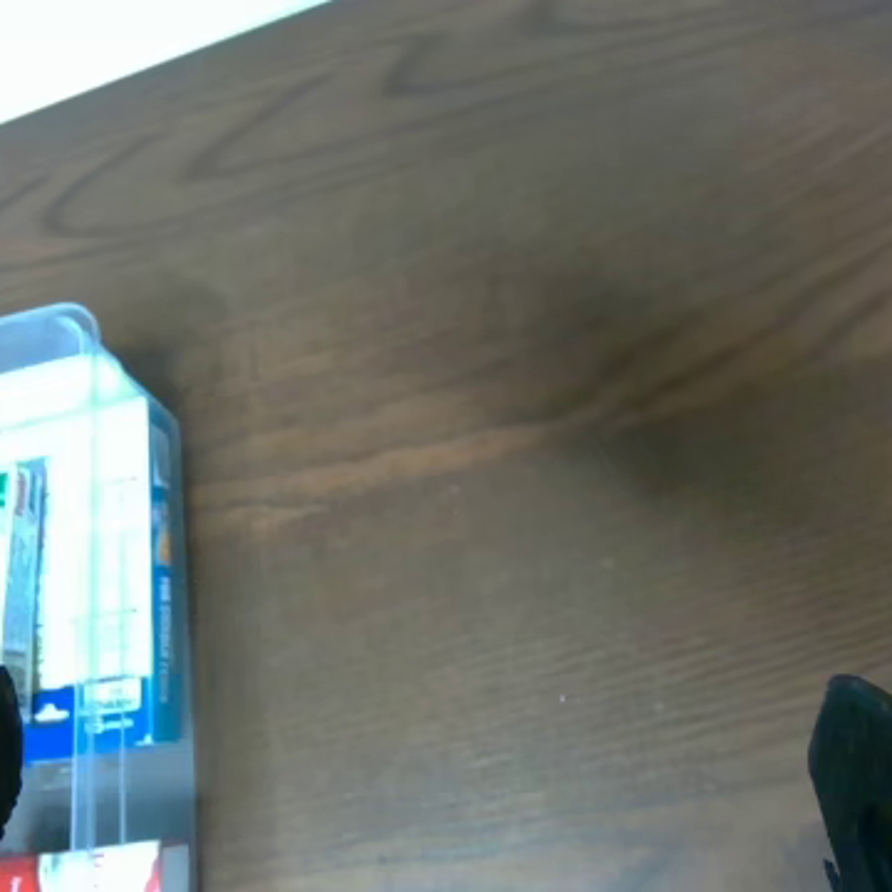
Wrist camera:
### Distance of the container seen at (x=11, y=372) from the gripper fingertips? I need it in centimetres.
36.3 cm in a straight line.

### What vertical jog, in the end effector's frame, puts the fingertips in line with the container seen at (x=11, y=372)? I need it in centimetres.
It's 6.1 cm down.

